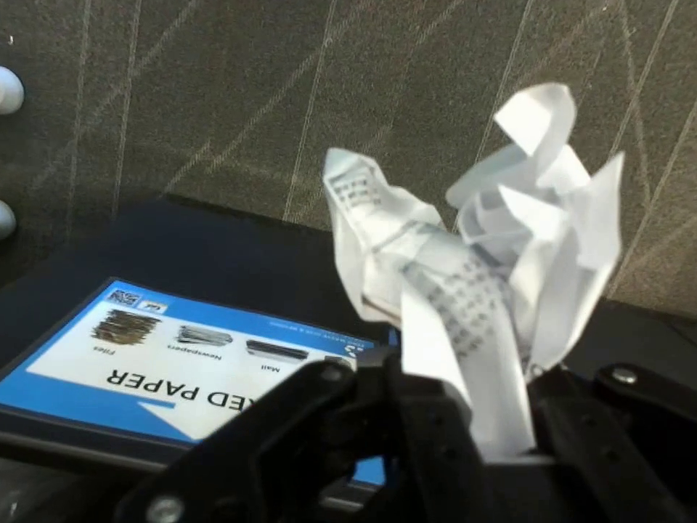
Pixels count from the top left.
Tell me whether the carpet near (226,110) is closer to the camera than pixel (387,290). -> No.
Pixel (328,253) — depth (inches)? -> 32.5 inches.
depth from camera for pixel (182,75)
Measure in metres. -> 0.906 metres.
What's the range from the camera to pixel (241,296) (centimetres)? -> 59.4 centimetres.
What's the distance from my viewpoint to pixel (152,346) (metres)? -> 0.449 metres.
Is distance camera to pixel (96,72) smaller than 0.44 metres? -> No.
